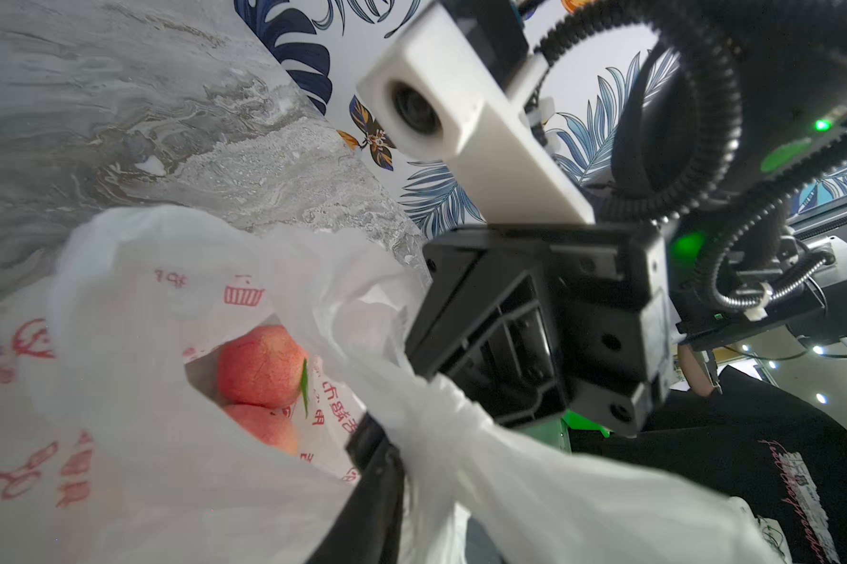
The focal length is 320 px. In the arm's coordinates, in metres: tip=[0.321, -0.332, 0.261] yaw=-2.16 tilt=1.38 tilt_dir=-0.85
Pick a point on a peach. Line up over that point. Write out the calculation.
Peach: at (258, 375)
Where the gripper would land: (140, 535)
Gap right in the image ≈ 0.007 m
Gap up in the image ≈ 0.085 m
Image right, in the arm's axes = (cos(yaw), sin(yaw)) = (cos(-2.16), sin(-2.16)) = (-0.556, -0.831)
Image up, in the arm's axes = (-sin(yaw), cos(yaw)) = (0.831, -0.556)
Move = gap right * image right + gap up * image up = 0.007 * (-0.556, -0.831) + 0.085 * (0.831, -0.556) = (0.067, -0.053) m
Target = tip + move = (0.321, -0.332) + (0.067, -0.053) = (0.388, -0.385) m
Distance to move = sqrt(0.067^2 + (-0.053)^2) = 0.085 m
Lined up before moving (within 0.02 m)? 0.085 >= 0.02, so no
